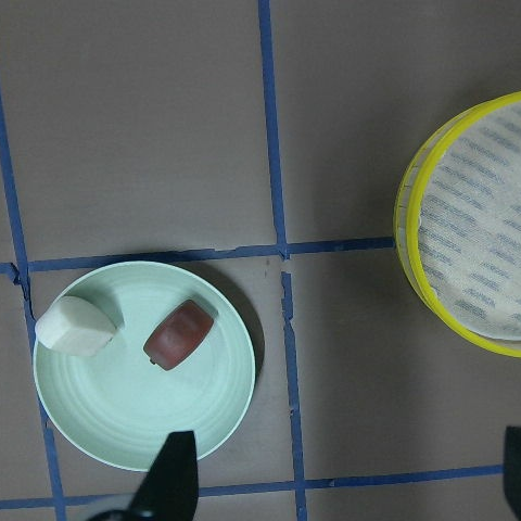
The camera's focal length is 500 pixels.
Input: tcp to the pale green plate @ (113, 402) along the approach axis, how far
No need to be exact.
Output: 309 mm
Input: Would you need to slide right to line up with the pale green plate?
Output: nope
